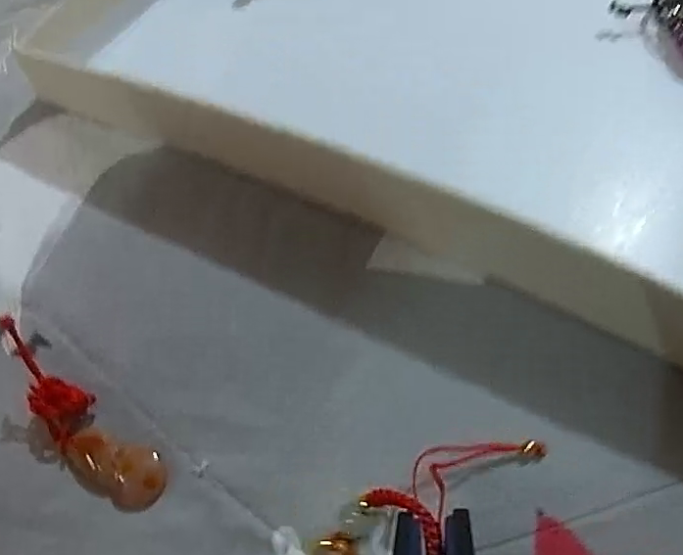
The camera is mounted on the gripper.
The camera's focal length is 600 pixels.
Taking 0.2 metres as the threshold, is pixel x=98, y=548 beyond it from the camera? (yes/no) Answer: no
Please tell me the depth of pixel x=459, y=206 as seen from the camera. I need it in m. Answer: I'd estimate 0.154 metres.
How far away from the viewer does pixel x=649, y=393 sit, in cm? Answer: Somewhere near 15.0 centimetres.
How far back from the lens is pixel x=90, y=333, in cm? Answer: Estimated at 18.4 centimetres.
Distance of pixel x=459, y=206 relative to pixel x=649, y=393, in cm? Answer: Roughly 7.4 centimetres in a straight line.
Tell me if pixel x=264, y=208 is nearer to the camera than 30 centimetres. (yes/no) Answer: yes
